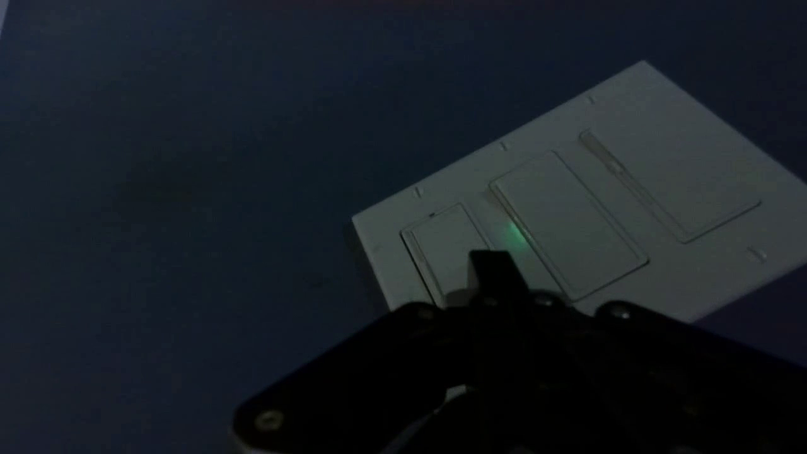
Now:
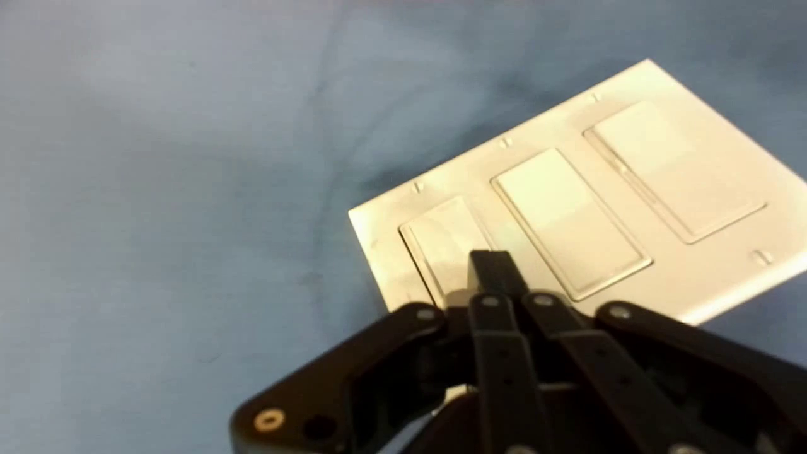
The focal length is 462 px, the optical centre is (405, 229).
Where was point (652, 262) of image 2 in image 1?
[647, 261]
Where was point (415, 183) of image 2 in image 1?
[415, 188]
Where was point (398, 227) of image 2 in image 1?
[400, 231]
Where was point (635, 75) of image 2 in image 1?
[631, 78]
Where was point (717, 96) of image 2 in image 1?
[713, 94]
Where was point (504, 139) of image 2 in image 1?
[502, 143]
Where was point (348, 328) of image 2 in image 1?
[354, 330]
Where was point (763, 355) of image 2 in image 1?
on the gripper
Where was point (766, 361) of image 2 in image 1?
on the gripper
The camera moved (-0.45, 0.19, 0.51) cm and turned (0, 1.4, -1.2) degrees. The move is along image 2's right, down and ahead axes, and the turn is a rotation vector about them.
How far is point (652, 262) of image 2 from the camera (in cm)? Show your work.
Match in image 1: (647, 261)
Lens distortion: small
Without the rotation = (647, 261) rotated by (0, -1.4, 1.2) degrees = (632, 265)
Parallax in x = 632 - 652 = -20 px
Pixels from centre = 632 - 405 = 227 px
Depth = (focal length × move right - pixels from centre × move ahead) / parallax = (462 × (-0.45) - 227 × 0.51) / (-20) = (-207.9 - 115.77) / (-20) = -323.67 / (-20) = 16.2 cm
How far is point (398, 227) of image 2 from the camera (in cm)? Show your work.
Match in image 1: (400, 231)
Lens distortion: small
Without the rotation = (400, 231) rotated by (0, -1.4, 1.2) degrees = (389, 231)
Parallax in x = 389 - 398 = -9 px, too small to triangulate
Estimated depth ≈ 20.9 cm
